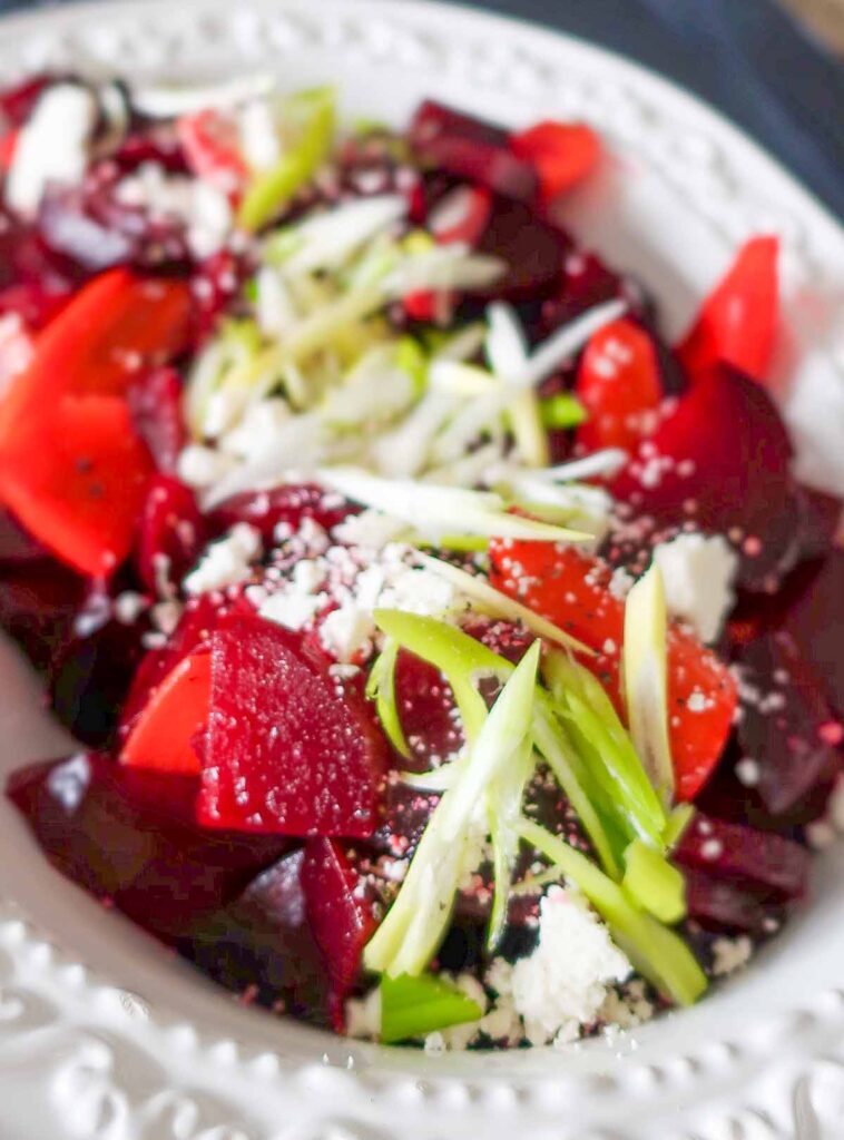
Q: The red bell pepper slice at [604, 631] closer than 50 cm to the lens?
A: Yes.
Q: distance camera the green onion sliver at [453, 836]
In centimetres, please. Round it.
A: 23 cm.
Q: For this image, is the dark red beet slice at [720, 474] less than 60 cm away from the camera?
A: Yes.
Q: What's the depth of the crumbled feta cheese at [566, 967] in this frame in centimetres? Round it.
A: 23 cm.
